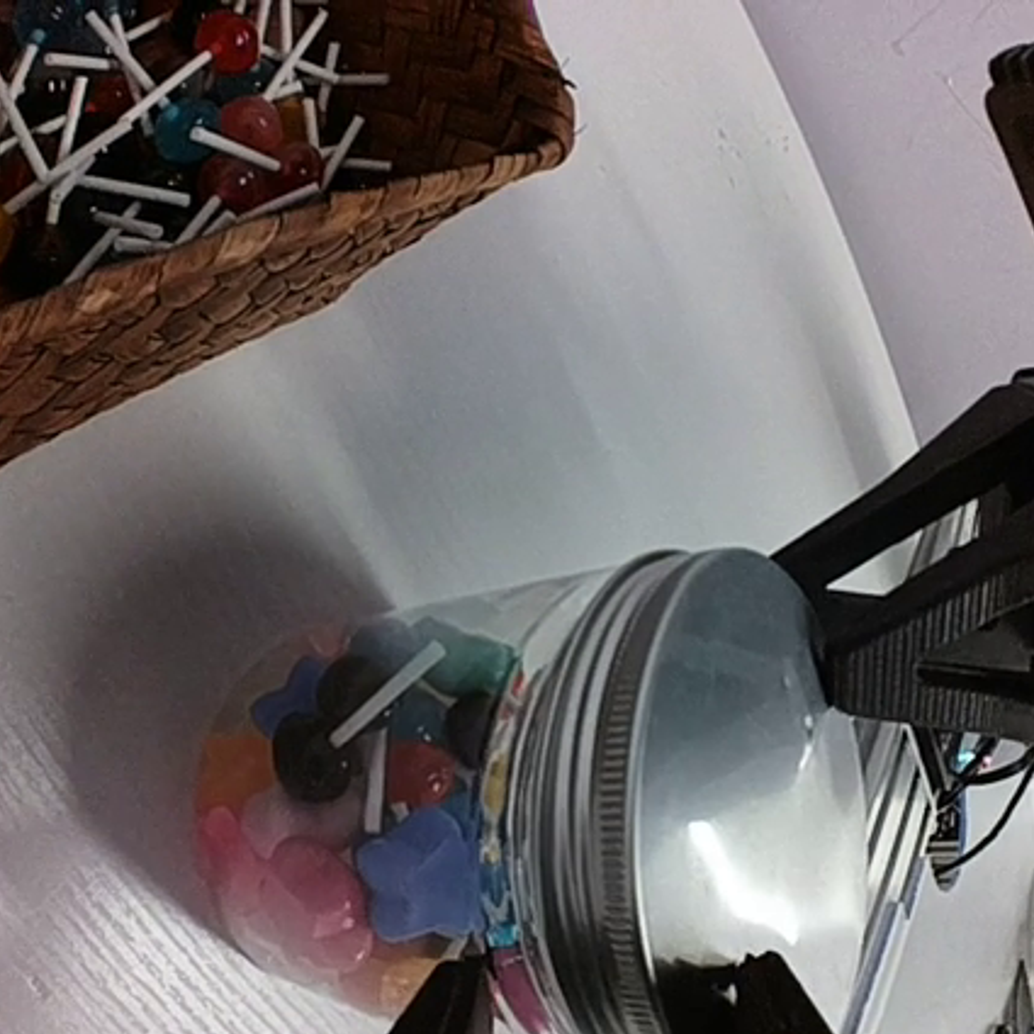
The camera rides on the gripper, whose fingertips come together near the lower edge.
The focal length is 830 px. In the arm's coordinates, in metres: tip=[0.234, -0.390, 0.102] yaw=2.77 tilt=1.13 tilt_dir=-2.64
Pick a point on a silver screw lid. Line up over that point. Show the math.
Silver screw lid: pixel (701, 782)
Going straight down, the gripper lands at: (603, 996)
Gap right in the image ≈ 0.008 m
Gap up in the image ≈ 0.028 m
Image right, in the arm's axes = (cos(yaw), sin(yaw)) = (cos(2.77), sin(2.77)) = (-0.932, 0.363)
Image up, in the arm's axes = (-sin(yaw), cos(yaw)) = (-0.363, -0.932)
Move = gap right · image right + gap up · image up = 0.008 · (-0.932, 0.363) + 0.028 · (-0.363, -0.932) = (-0.018, -0.023) m
New position = tip + move = (0.234, -0.390) + (-0.018, -0.023) = (0.216, -0.413) m
Distance to move = √((-0.018)² + (-0.023)²) = 0.029 m
Lined up to begin with (within 0.02 m)? 0.029 ≥ 0.02, so no
